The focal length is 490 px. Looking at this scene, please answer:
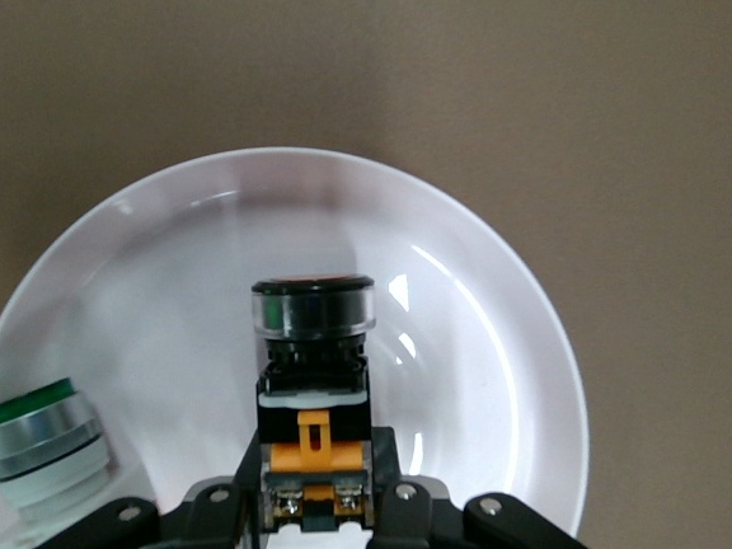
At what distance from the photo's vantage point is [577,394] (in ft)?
0.50

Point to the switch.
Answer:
[313, 369]

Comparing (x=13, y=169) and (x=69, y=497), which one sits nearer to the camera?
(x=69, y=497)

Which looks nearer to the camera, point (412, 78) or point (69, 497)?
point (69, 497)

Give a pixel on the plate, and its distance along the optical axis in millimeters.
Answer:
(481, 337), 160 millimeters

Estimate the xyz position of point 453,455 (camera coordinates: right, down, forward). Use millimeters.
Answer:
(29, 60, 162)

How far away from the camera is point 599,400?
173mm

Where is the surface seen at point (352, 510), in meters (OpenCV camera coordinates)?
(-0.004, 0.061, 0.127)

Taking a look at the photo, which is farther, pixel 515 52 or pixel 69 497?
pixel 515 52

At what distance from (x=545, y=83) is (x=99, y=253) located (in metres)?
0.16

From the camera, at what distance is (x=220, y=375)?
0.16 meters

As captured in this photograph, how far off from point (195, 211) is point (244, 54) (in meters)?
0.06

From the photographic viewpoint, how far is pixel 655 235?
173mm

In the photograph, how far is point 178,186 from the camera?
0.14 meters

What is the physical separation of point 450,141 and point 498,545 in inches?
4.75

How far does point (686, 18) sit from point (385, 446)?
0.582 feet

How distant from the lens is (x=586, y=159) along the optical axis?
17.0 cm

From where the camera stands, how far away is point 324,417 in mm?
125

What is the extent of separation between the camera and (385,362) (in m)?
0.16
